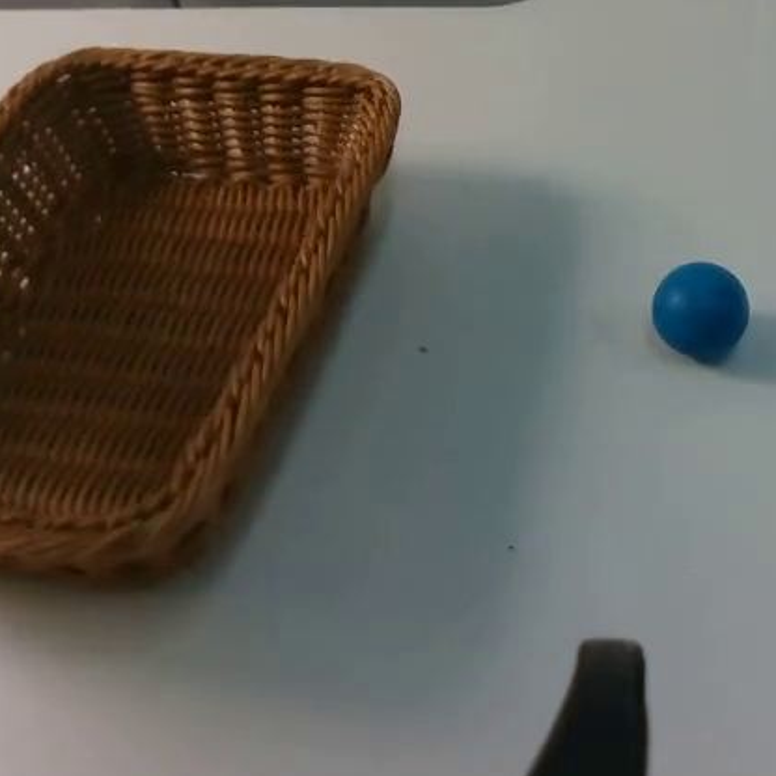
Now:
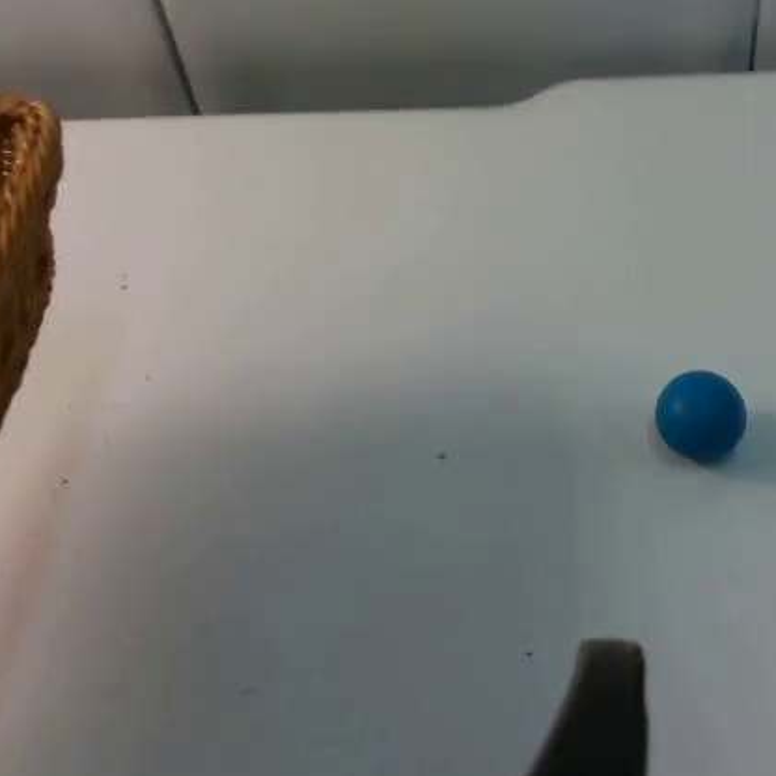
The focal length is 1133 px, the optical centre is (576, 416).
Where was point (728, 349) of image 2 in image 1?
[731, 250]
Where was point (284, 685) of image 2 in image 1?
[243, 573]
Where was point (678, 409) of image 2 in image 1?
[676, 303]
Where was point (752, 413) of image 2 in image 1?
[755, 311]
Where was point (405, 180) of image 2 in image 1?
[393, 74]
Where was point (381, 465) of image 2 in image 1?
[357, 355]
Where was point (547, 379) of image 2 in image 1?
[537, 275]
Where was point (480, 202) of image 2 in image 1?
[472, 98]
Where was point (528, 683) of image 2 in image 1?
[507, 577]
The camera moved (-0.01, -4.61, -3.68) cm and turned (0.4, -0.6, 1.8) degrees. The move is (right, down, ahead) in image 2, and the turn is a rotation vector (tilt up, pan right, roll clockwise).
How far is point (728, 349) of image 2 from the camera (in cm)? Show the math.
In image 1: (731, 250)
Lens distortion: small
With the camera's turn undone = (731, 250) rotated by (-0.4, 0.6, -1.8) degrees = (738, 253)
Parallax in y = 253 - 349 = -96 px
Pixels from centre = 253 - 416 = -163 px
Depth = (focal length × move down - pixels from centre × move ahead) / parallax = (1133 × (-4.61) - (-163) × (-3.68)) / (-96) = (-5223.13 - 599.84) / (-96) = -5822.97 / (-96) = 60.7 cm
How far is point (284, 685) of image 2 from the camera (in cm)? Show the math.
In image 1: (243, 573)
Lens distortion: small
With the camera's turn undone = (243, 573) rotated by (-0.4, 0.6, -1.8) degrees = (261, 591)
Parallax in y = 591 - 685 = -94 px
Pixels from centre = 591 - 416 = 175 px
Depth = (focal length × move down - pixels from centre × move ahead) / parallax = (1133 × (-4.61) - 175 × (-3.68)) / (-94) = (-5223.13 - (-644)) / (-94) = -4579.13 / (-94) = 48.7 cm
